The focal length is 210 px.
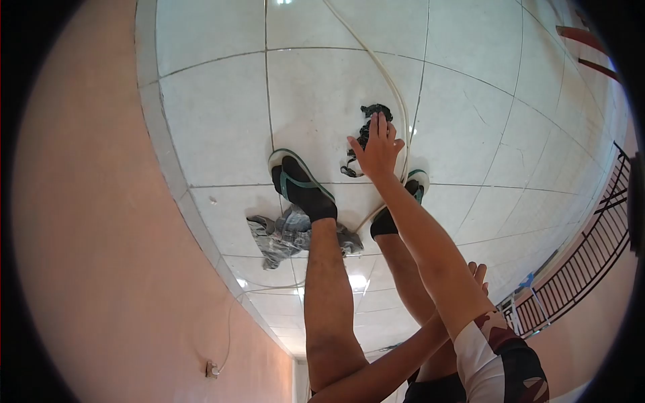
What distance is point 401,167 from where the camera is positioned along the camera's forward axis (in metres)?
0.610

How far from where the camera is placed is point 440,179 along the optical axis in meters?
0.658

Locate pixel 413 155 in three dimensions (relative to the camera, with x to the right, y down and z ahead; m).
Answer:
(0.265, -0.151, 0.592)

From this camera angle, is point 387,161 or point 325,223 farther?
point 325,223

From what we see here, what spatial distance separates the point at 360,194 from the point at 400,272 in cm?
28.7

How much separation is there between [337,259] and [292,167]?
0.273m

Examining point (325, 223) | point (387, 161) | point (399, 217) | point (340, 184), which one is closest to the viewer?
point (399, 217)

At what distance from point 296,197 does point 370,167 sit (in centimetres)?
23.9

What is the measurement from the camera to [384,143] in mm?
473

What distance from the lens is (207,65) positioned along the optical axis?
37.5 cm

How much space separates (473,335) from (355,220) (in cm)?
60.7

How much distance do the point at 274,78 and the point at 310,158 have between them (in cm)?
25.2

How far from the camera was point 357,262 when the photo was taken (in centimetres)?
96.3

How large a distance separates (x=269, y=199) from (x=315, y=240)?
0.242 m

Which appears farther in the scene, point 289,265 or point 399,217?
point 289,265

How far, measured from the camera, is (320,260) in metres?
0.488

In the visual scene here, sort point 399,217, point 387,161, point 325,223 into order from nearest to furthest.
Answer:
1. point 399,217
2. point 387,161
3. point 325,223

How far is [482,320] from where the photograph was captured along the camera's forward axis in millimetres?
173

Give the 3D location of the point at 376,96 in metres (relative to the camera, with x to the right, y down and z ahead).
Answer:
(0.124, -0.278, 0.472)

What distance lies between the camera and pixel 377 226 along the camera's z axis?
0.757 m

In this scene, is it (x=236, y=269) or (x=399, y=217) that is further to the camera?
(x=236, y=269)

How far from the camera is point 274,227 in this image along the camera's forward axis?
2.373 feet

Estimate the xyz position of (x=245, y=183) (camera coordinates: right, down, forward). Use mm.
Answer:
(-268, -67, 631)
